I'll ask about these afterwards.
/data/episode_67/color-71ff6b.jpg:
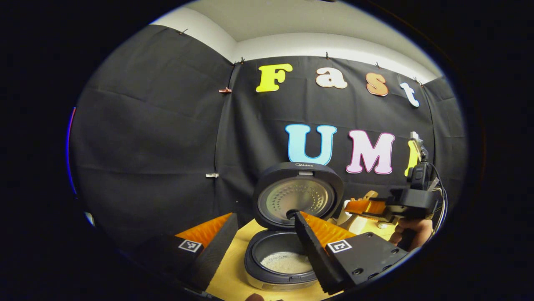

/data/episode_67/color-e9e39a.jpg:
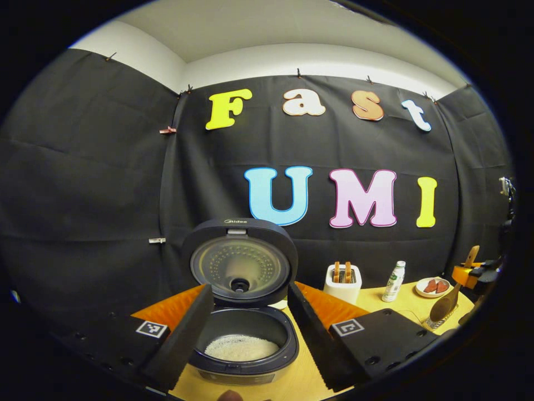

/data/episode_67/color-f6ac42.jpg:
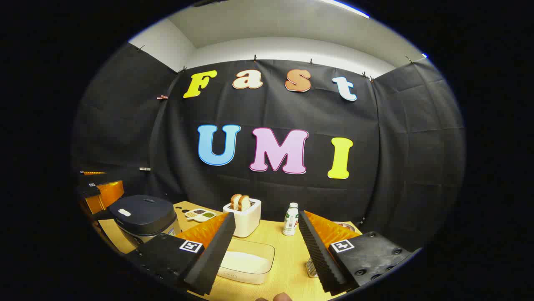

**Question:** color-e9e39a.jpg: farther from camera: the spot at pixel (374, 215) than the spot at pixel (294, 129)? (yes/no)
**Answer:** no

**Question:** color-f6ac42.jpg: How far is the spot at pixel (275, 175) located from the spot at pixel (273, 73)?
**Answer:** 0.891 meters

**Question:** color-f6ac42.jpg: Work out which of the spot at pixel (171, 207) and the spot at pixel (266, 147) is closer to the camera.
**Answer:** the spot at pixel (171, 207)

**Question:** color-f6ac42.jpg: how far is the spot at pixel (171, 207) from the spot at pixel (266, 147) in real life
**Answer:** 0.664 meters

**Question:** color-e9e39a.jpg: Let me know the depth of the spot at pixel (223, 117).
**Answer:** 0.935 meters

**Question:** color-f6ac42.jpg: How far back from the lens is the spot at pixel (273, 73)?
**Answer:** 0.905 meters

